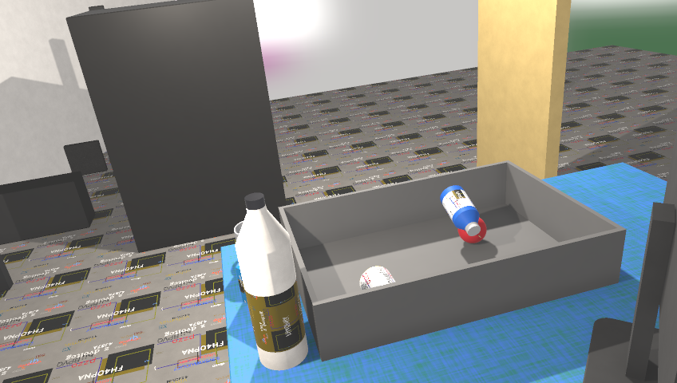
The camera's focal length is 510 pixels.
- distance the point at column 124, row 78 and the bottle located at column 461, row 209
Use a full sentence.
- Measured point to point, the point at column 124, row 78 and the bottle located at column 461, row 209 are 183 centimetres apart.
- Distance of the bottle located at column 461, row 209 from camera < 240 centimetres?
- yes
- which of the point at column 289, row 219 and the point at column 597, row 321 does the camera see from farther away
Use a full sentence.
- Out of the point at column 289, row 219 and the point at column 597, row 321, the one further from the camera is the point at column 289, row 219.
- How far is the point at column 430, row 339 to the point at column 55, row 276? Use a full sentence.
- The distance from the point at column 430, row 339 to the point at column 55, row 276 is 227 centimetres.
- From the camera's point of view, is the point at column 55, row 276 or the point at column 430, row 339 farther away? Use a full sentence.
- Looking at the point at column 430, row 339 and the point at column 55, row 276, the one further back is the point at column 55, row 276.
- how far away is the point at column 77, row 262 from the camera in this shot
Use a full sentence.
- In camera coordinates, the point at column 77, row 262 has a depth of 263 centimetres.
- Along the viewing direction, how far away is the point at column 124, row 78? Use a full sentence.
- The range from the camera to the point at column 124, row 78 is 232 centimetres.
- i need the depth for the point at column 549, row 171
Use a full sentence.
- The point at column 549, row 171 is at a depth of 203 centimetres.
